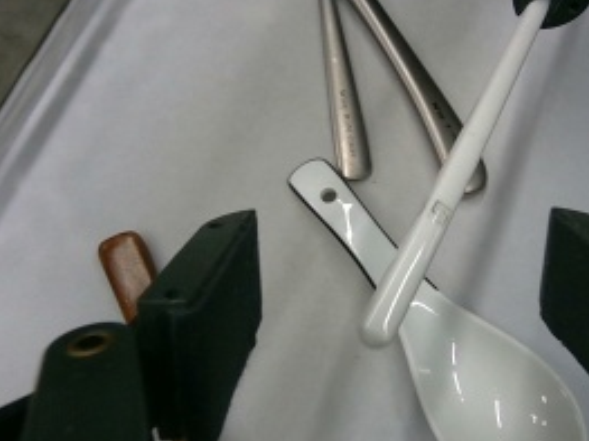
Question: What's the range from the camera to the wooden handle near x=128, y=269?
Answer: 17.9 centimetres

Question: what is distance of the point at x=466, y=428 to the camera
Answer: 14.3 centimetres

Question: whats closer to the camera the point at x=72, y=144 or the point at x=567, y=301
Answer: the point at x=567, y=301

